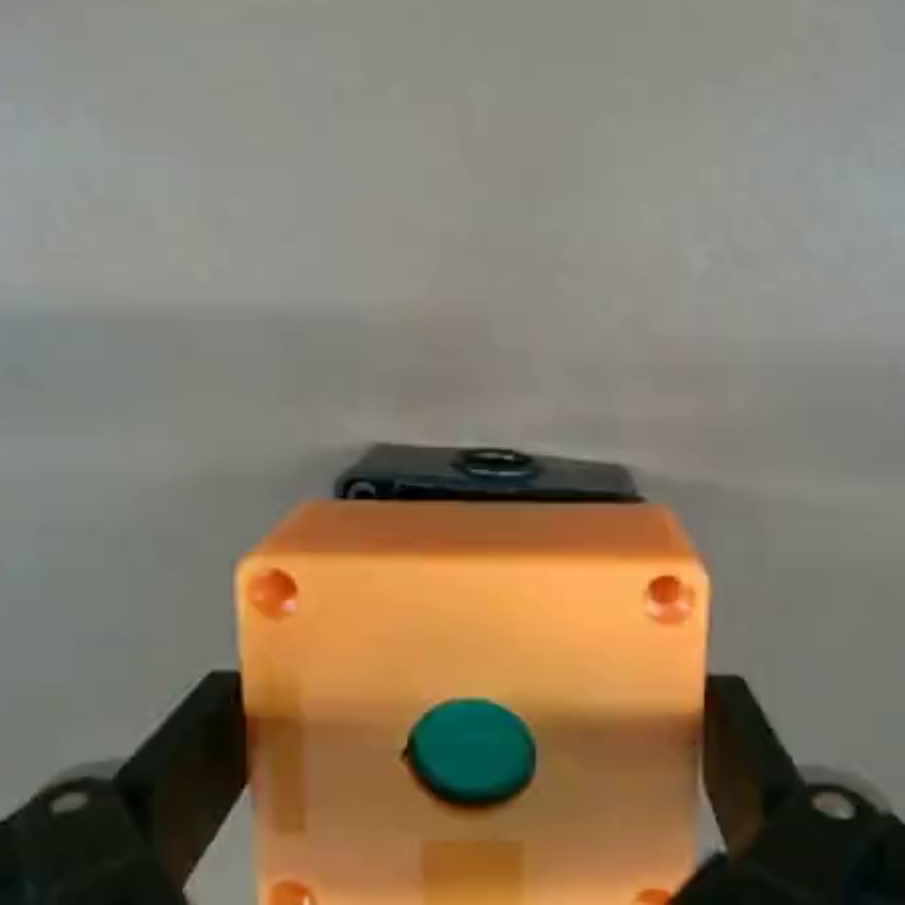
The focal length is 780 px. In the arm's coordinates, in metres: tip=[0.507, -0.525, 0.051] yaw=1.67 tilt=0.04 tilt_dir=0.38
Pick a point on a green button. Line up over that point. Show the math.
Green button: pixel (474, 751)
Spot straight below the gripper: (482, 686)
Offset right in the picture ~ 0.000 m
Offset up in the picture ~ 0.002 m
Picture right, in the arm's axes = (cos(yaw), sin(yaw)) = (cos(1.67), sin(1.67)) = (-0.099, 0.995)
Picture up, in the arm's axes = (-sin(yaw), cos(yaw)) = (-0.995, -0.099)
Move = offset right * picture right + offset up * picture up = 0.000 * (-0.099, 0.995) + 0.002 * (-0.995, -0.099) = (-0.002, 0.000) m
Goal = tip + move = (0.507, -0.525) + (-0.002, 0.000) = (0.505, -0.525) m
Length of the move = sqrt((-0.002)**2 + 0.000**2) = 0.002 m
Already lined up (within 0.02 m)? 0.002 < 0.02, so yes
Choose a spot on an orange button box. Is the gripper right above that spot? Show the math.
Orange button box: pixel (470, 584)
Spot straight below the gripper: (482, 686)
Offset right in the picture ~ 0.000 m
Offset up in the picture ~ 0.030 m
Picture right, in the arm's axes = (cos(yaw), sin(yaw)) = (cos(1.67), sin(1.67)) = (-0.099, 0.995)
Picture up, in the arm's axes = (-sin(yaw), cos(yaw)) = (-0.995, -0.099)
Move = offset right * picture right + offset up * picture up = 0.000 * (-0.099, 0.995) + 0.030 * (-0.995, -0.099) = (-0.030, -0.003) m
Goal = tip + move = (0.507, -0.525) + (-0.030, -0.003) = (0.477, -0.528) m
Length of the move = sqrt((-0.030)**2 + (-0.003)**2) = 0.030 m
Lined up (within 0.02 m)? 0.030 >= 0.02, so no
